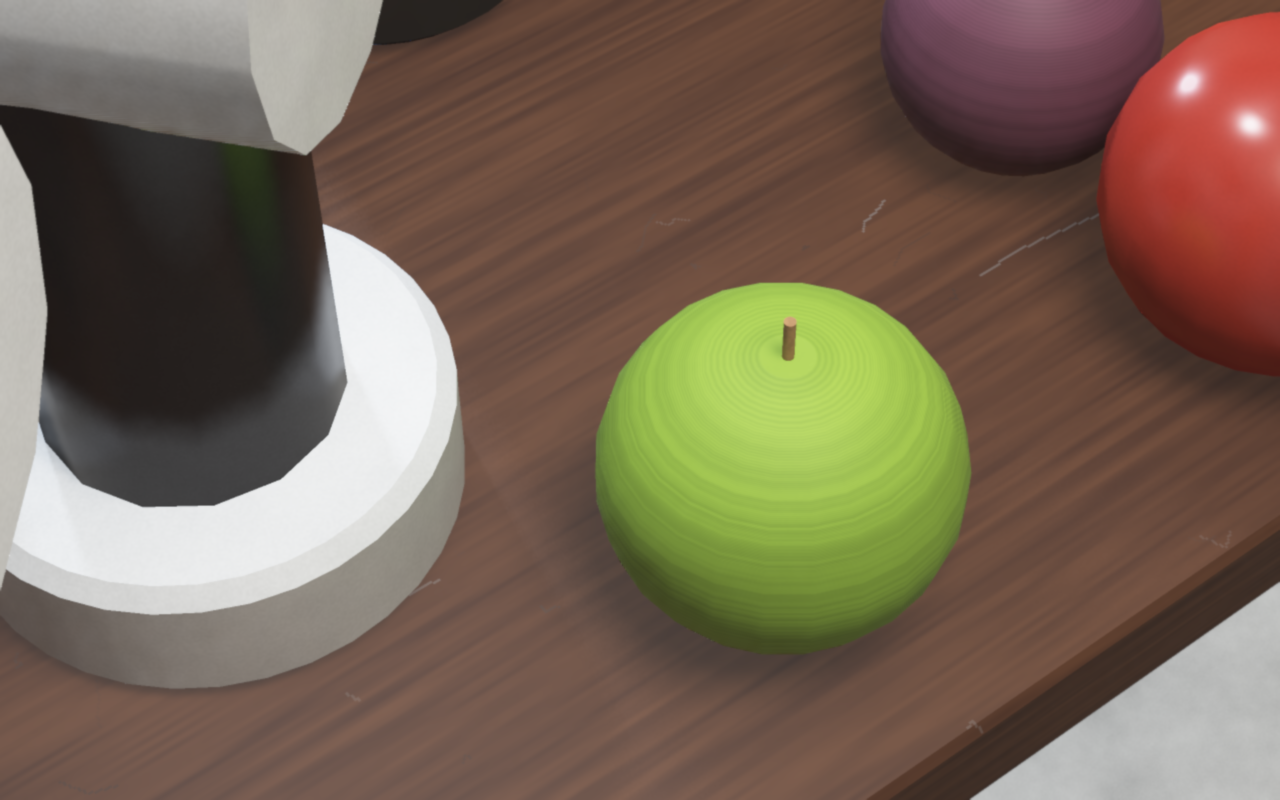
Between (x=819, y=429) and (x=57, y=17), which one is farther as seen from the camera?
(x=819, y=429)

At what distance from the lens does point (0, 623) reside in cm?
52.2

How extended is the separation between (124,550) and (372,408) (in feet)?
0.195

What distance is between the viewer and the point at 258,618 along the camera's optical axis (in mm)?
492

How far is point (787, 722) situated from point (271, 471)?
4.61 inches

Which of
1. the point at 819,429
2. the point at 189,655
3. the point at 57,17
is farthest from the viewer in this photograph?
the point at 189,655

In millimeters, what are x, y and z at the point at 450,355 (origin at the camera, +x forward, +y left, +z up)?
(527, 41, 10)

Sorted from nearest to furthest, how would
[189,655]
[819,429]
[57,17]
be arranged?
[57,17], [819,429], [189,655]

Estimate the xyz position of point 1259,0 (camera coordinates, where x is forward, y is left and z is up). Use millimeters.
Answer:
(643, -162, 104)

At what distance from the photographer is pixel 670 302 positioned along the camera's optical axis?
578 millimetres

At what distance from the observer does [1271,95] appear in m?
0.515

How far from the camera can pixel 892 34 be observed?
0.576m

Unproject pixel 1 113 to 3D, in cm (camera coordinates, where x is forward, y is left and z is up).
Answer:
(41.6, 10.8, 4.8)

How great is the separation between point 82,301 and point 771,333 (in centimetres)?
13.1

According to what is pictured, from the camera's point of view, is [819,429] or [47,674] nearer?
[819,429]

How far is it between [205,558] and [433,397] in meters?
0.060

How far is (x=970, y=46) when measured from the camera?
0.557 metres

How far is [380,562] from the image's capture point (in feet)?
1.650

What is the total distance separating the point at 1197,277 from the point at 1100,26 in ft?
0.227

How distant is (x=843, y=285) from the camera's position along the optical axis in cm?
58.1

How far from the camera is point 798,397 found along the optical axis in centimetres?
47.0
